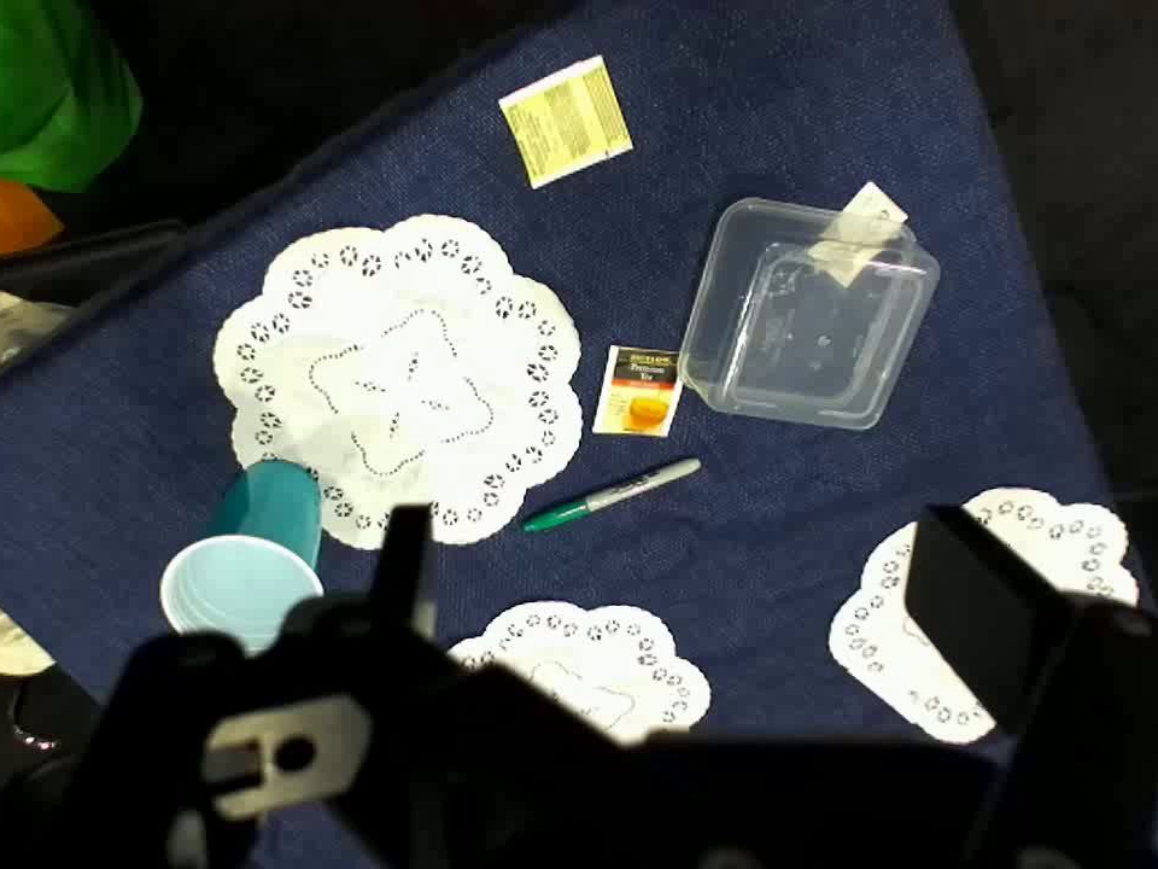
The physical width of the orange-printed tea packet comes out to 5.5 centimetres.
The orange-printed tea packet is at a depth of 61.0 centimetres.
